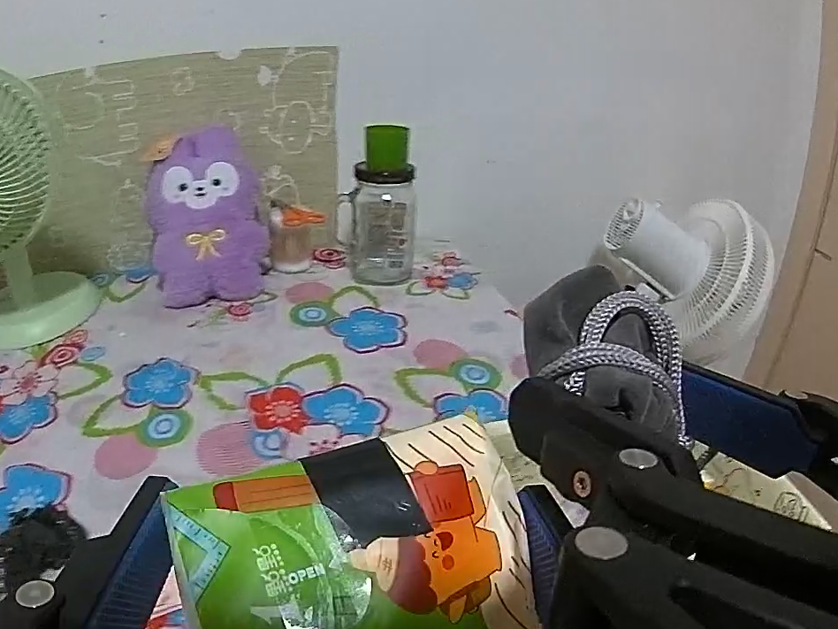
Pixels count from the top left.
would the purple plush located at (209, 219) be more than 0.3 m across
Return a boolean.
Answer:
False
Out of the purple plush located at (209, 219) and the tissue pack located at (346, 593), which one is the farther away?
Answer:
The purple plush
